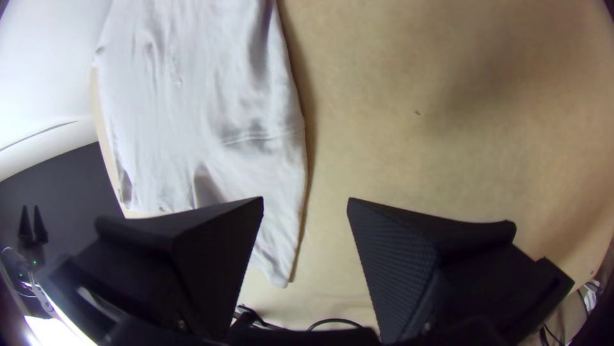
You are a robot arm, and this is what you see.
Q1. I'd like the distance from the camera to the spot at (301, 34).
A: 142 mm B: 38 mm C: 20 mm D: 74 mm
A1. A: 142 mm

Q2. Is it the spot at (134, 120) or the spot at (267, 43) that's farther from the camera?
A: the spot at (267, 43) B: the spot at (134, 120)
A2. B: the spot at (134, 120)

Q3. how far the spot at (433, 116) from the spot at (301, 34)
A: 632 mm B: 348 mm C: 105 mm D: 191 mm
A3. C: 105 mm

Q4. distance from camera to the spot at (338, 280)?
A: 108 mm B: 190 mm
A4. B: 190 mm

